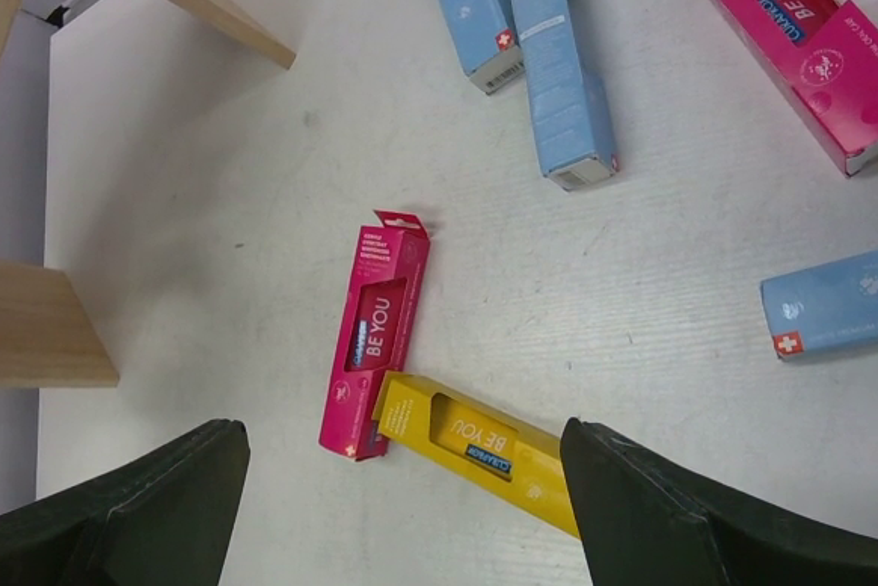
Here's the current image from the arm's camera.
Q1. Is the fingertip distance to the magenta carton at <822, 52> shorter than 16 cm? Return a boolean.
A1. false

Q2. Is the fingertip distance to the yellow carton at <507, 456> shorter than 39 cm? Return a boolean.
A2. true

